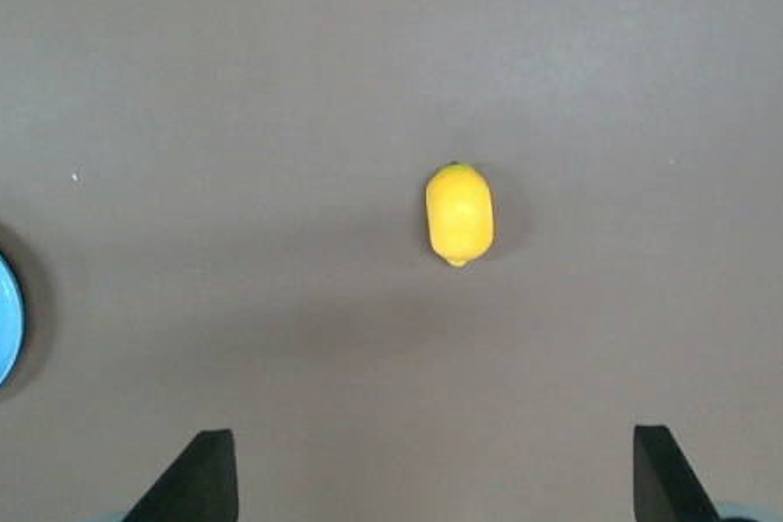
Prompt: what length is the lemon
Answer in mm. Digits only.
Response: 89

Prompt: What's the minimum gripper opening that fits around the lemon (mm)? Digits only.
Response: 54

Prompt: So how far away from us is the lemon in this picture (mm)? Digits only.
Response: 575

